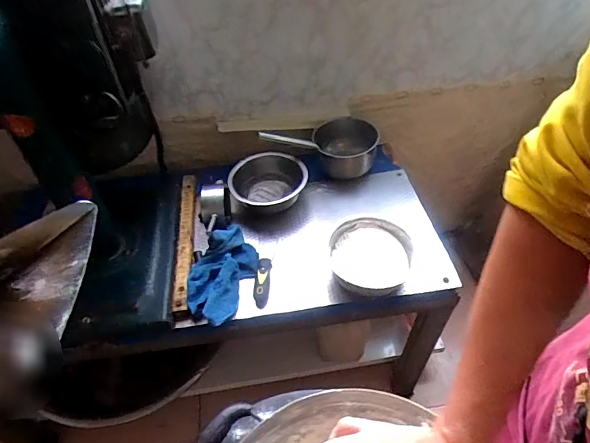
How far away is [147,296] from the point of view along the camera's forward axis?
786 millimetres

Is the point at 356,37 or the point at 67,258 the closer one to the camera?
the point at 67,258

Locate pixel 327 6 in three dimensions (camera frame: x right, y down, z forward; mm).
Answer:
(71, -469, 899)

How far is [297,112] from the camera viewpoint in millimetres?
1067

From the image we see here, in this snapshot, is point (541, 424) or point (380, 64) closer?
point (541, 424)

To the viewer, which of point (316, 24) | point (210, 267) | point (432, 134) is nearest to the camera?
point (210, 267)

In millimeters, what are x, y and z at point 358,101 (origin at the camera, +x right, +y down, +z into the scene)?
(164, -312, 1074)

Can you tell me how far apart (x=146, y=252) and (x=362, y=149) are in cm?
61.0

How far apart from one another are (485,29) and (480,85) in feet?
0.444

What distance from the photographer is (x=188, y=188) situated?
3.288 feet

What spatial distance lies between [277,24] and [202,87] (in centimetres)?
24.9

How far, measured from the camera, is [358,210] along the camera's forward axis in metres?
1.017

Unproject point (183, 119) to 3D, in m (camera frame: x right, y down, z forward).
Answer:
(-0.284, -0.259, 1.052)

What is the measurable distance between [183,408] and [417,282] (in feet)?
2.473

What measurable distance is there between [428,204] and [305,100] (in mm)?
545

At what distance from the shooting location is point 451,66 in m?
1.056

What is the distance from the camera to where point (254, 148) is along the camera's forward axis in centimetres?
113.0

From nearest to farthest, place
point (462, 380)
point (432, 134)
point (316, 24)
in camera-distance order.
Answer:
point (462, 380), point (316, 24), point (432, 134)

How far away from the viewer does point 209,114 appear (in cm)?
105.3

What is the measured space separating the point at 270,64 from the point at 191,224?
0.422 metres

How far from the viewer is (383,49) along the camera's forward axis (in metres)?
1.004

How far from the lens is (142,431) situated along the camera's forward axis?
1117 mm

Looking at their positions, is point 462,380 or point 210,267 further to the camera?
point 210,267
